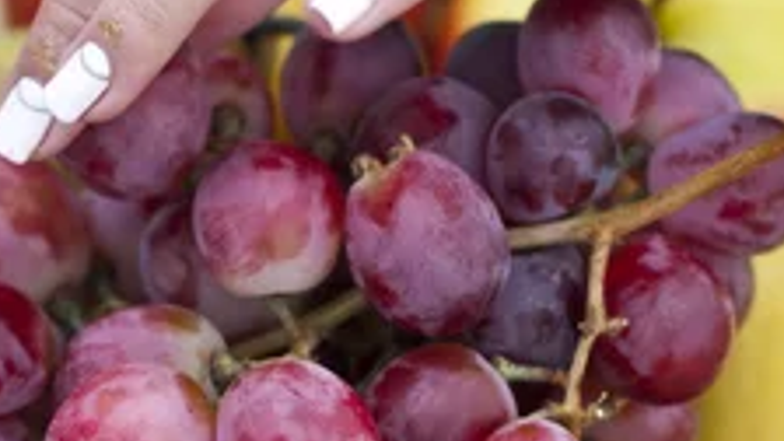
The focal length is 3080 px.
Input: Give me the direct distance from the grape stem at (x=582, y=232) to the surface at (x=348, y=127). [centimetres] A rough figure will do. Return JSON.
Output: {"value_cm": 5}
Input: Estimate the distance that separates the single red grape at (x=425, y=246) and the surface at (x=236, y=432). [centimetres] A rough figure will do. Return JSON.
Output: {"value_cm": 4}
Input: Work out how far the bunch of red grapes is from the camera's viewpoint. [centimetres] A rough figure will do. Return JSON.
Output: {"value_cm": 45}
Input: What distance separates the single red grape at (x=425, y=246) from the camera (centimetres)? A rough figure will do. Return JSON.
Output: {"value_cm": 45}
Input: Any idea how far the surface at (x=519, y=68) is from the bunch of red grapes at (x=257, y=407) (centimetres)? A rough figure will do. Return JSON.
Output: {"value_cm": 8}
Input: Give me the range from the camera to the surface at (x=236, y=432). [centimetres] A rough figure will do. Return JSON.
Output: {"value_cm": 45}
